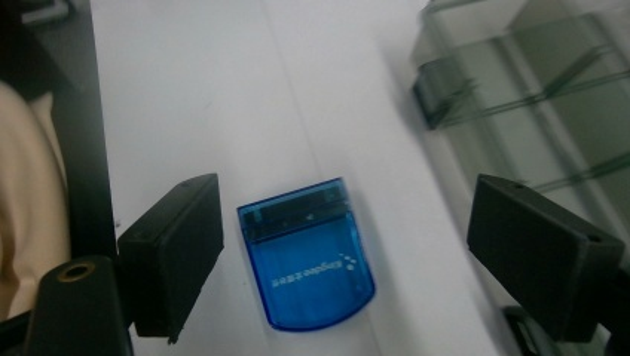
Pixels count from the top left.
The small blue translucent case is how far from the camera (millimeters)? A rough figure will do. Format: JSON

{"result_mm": 140}

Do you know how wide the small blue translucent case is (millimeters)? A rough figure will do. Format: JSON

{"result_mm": 48}

